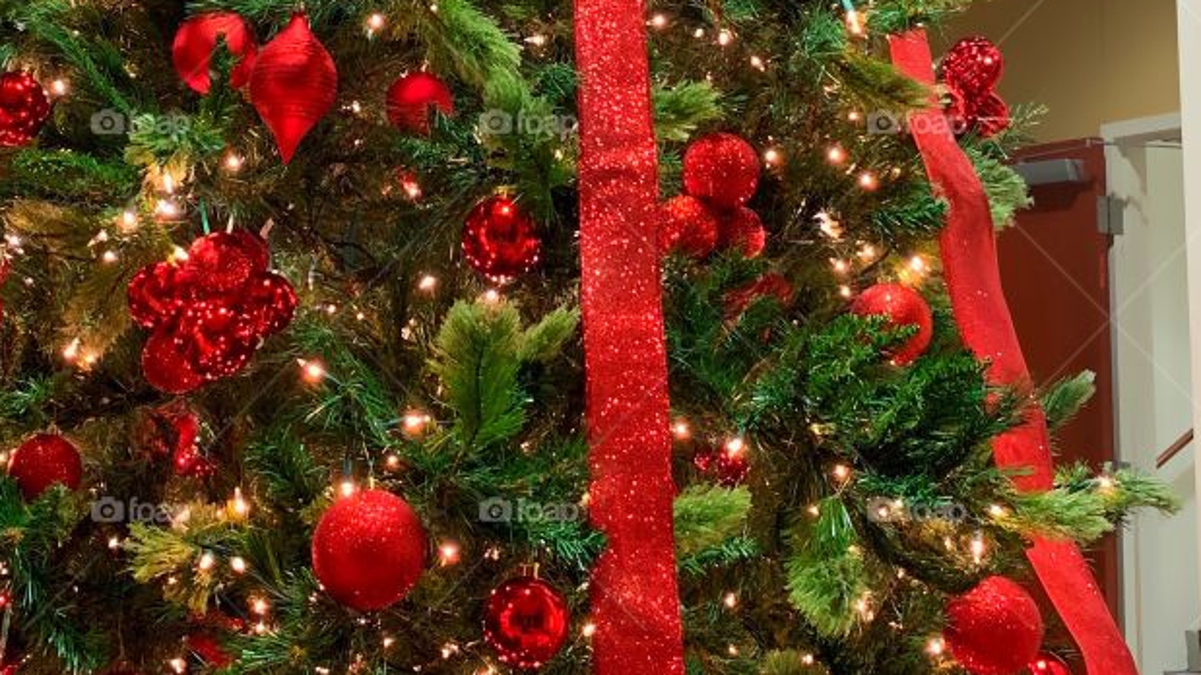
For this image, determine the depth of the large red ornament @ (288,86). Round it.
Answer:
7 feet.
Estimate the true distance between the point at (97,123) and the large red ornament @ (288,86). Round it.
Answer:
1 foot.
How far is the point at (813,379) from me, looking through this camera? Round it.
Answer:
6 feet.
how far away is the point at (813,204) from the camera in this shot
Round it.
Answer:
7 feet.
Quick one: depth of the point at (868,173)? Round it.
Answer:
7 feet.
Guess how far the point at (97,123) is from the lens. Round it.
Answer:
7 feet.
Tell me the distance between the point at (868,173) and the point at (813,379). Round it.
Answer:
1 foot.
